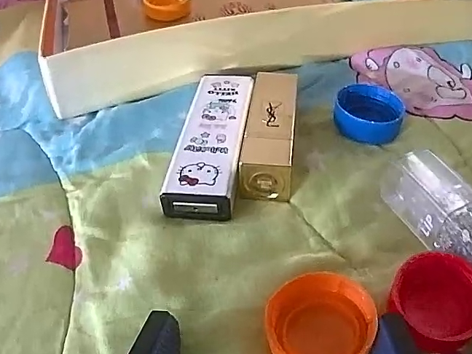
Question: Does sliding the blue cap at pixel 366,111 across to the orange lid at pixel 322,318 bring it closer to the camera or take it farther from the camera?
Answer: closer

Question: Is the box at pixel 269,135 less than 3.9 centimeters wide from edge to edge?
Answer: yes

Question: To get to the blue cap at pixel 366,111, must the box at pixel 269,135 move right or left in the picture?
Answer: right

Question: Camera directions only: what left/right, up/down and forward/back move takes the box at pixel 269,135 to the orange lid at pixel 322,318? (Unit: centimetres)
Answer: right by 1.6 centimeters, then down by 5.8 centimeters, then back by 3.7 centimeters

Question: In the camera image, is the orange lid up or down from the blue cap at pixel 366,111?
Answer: down

